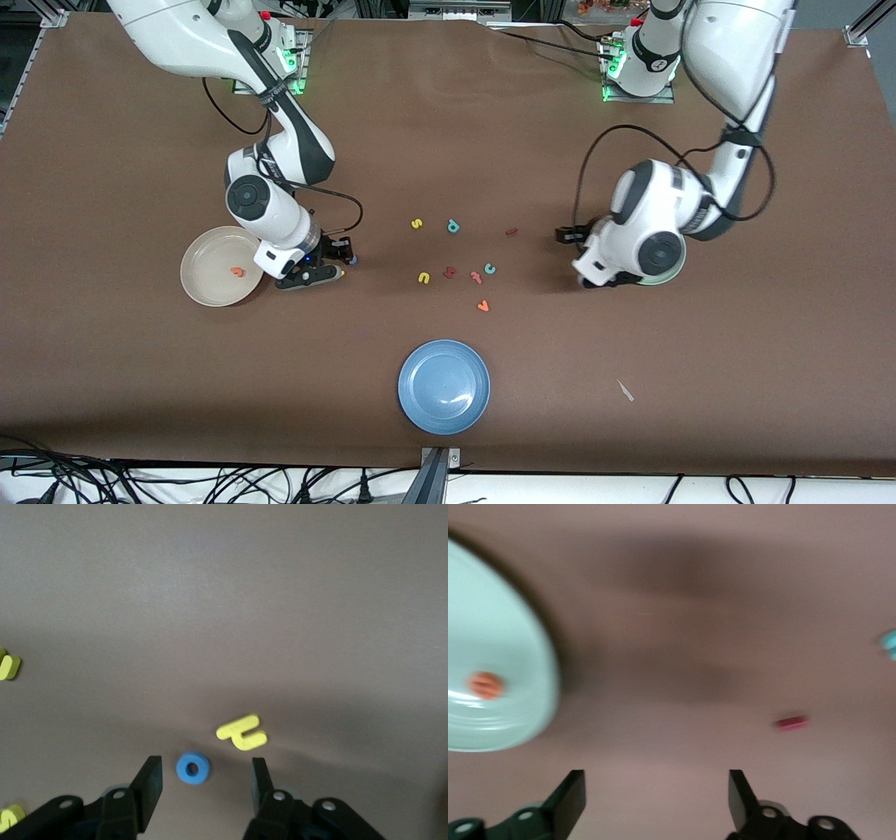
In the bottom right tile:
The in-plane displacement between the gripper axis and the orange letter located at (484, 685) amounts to 15.5 cm left and 4.7 cm up.
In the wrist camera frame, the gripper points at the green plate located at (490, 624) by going up.
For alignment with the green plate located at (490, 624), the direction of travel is left.
